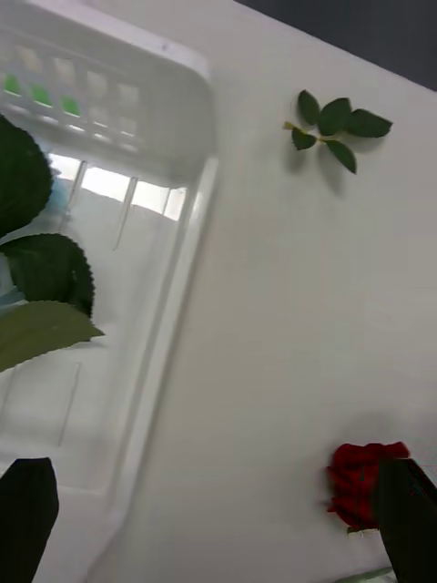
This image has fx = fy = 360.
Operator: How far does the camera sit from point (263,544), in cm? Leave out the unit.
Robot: 34.7
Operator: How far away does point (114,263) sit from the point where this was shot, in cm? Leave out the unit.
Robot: 33.2
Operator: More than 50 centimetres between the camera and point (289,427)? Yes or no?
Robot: no
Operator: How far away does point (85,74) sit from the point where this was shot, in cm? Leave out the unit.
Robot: 27.0
